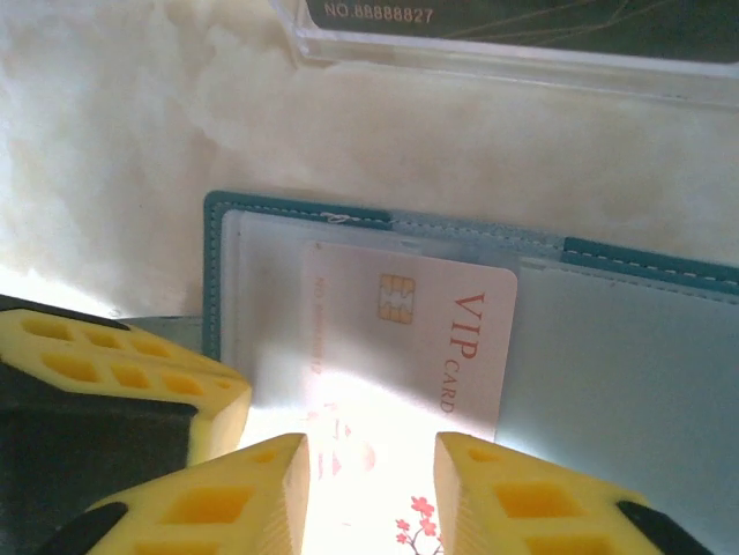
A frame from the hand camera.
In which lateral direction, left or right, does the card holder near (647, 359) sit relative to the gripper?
Right!

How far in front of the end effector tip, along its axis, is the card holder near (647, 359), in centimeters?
Looks like 1.5 centimeters.

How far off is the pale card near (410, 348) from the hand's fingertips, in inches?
Close to 1.1 inches.

